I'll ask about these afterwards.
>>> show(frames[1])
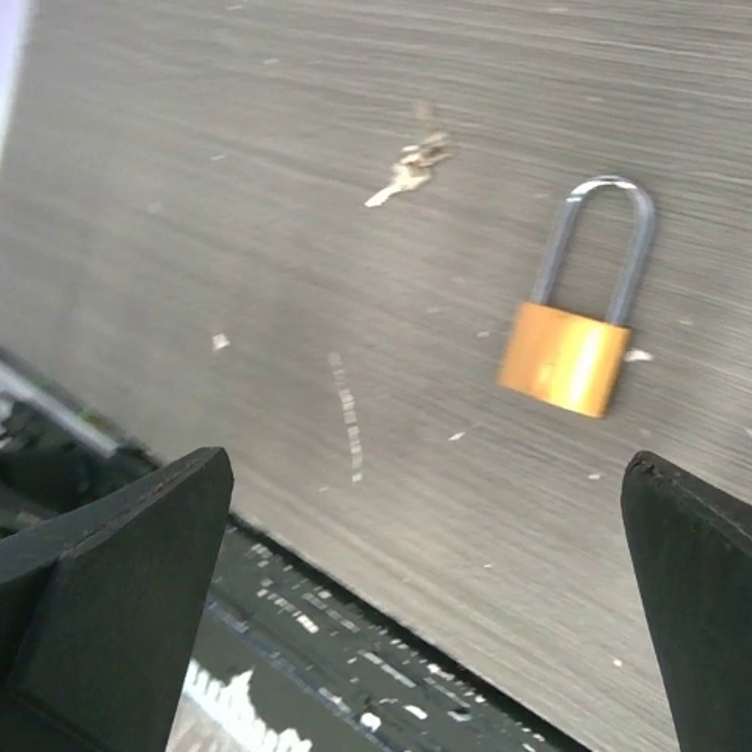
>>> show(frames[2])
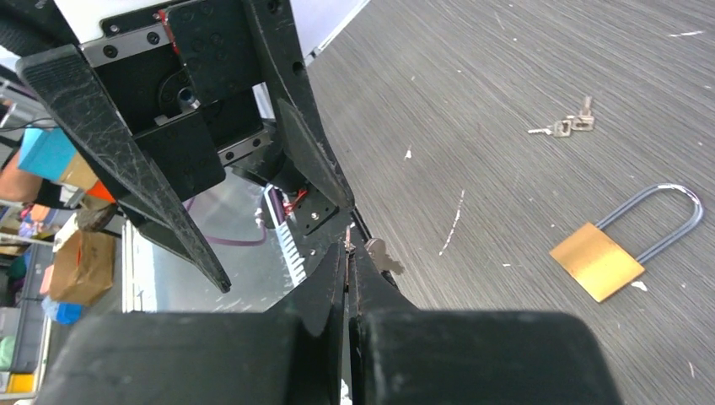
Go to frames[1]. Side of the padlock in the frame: right.
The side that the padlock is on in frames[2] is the right.
